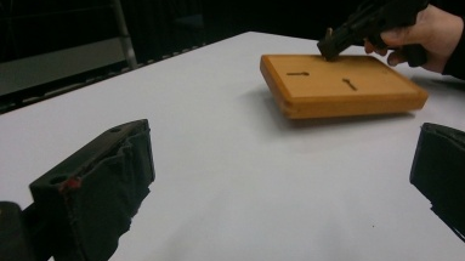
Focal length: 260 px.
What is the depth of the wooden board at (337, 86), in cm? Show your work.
Actual span ≈ 17.3 cm
Opposite edges: (268, 86), (418, 86)
Span in pixels = 418 − 268 = 150 px
Distance = focal length × actual span ÷ span in pixels = 260 × 17.3 ÷ 150 = 30.0 cm
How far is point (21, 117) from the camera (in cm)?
33.2
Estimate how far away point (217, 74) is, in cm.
44.1
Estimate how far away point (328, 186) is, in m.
0.219
